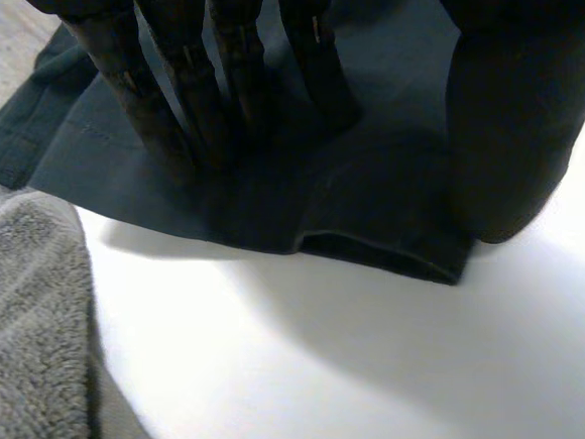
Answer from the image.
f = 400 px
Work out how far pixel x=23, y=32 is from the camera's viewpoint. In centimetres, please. The distance between the camera and pixel x=23, y=32 comes out to 56 cm.
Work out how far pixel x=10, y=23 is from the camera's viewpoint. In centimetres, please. The distance between the camera and pixel x=10, y=23 comes out to 55 cm.
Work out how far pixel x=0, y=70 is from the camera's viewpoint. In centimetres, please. The distance between the camera and pixel x=0, y=70 comes out to 55 cm.
